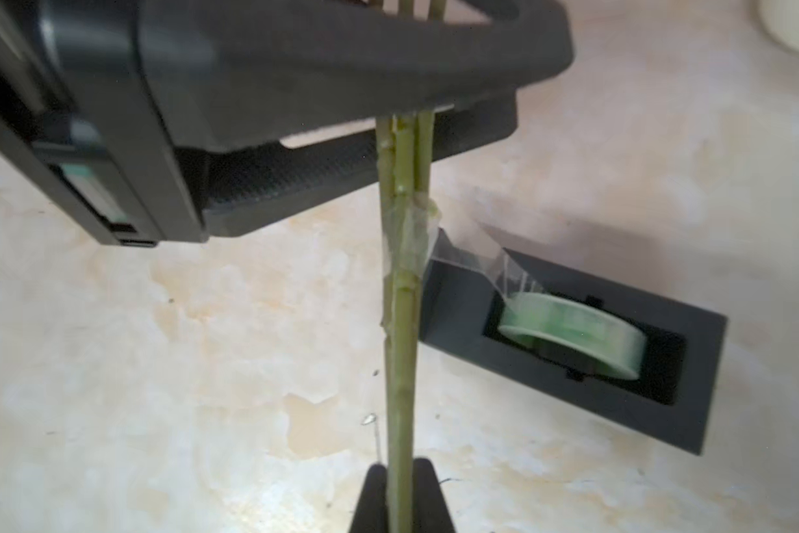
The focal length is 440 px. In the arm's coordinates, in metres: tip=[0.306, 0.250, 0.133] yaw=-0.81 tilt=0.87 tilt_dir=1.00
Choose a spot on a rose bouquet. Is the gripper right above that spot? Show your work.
Rose bouquet: at (400, 350)
Going straight down, the gripper lands at: (472, 453)
Gap right in the image ≈ 0.006 m, after correcting for the viewing angle (in raw pixels, the point is left of the landing spot)
Gap up in the image ≈ 0.024 m
Image right, in the arm's axes = (cos(yaw), sin(yaw)) = (cos(-0.81), sin(-0.81)) = (0.689, -0.724)
Image up, in the arm's axes = (-sin(yaw), cos(yaw)) = (0.724, 0.689)
Move = gap right × image right + gap up × image up = 0.006 × (0.689, -0.724) + 0.024 × (0.724, 0.689) = (0.022, 0.012) m
New position = tip + move = (0.306, 0.250) + (0.022, 0.012) = (0.328, 0.262) m
Distance to move = √(0.022² + 0.012²) = 0.025 m
Lined up (within 0.02 m)? 0.025 ≥ 0.02, so no
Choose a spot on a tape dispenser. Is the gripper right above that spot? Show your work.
Tape dispenser: at (694, 377)
Going straight down, the gripper lands at: (472, 453)
Gap right in the image ≈ 0.080 m
Gap up in the image ≈ 0.026 m
Image right, in the arm's axes = (cos(yaw), sin(yaw)) = (cos(-0.81), sin(-0.81)) = (0.689, -0.724)
Image up, in the arm's axes = (-sin(yaw), cos(yaw)) = (0.724, 0.689)
Move = gap right × image right + gap up × image up = 0.080 × (0.689, -0.724) + 0.026 × (0.724, 0.689) = (0.074, -0.040) m
New position = tip + move = (0.306, 0.250) + (0.074, -0.040) = (0.380, 0.210) m
Distance to move = √(0.074² + (-0.040)²) = 0.084 m
Lined up (within 0.02 m)? 0.084 ≥ 0.02, so no
